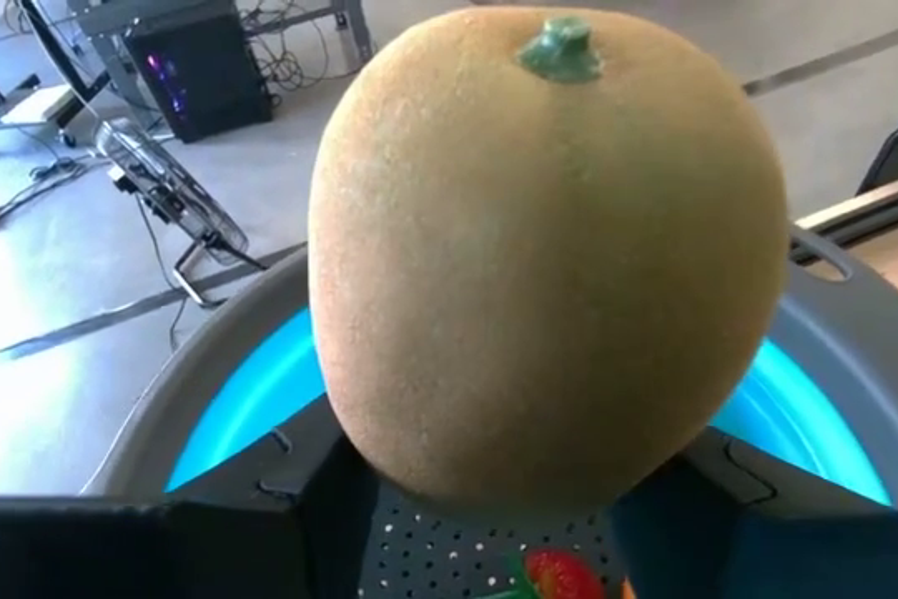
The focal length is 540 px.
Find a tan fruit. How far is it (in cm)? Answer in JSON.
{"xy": [544, 250], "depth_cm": 5.7}
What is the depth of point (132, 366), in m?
1.60
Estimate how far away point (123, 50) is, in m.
2.27
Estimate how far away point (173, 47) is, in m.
2.24
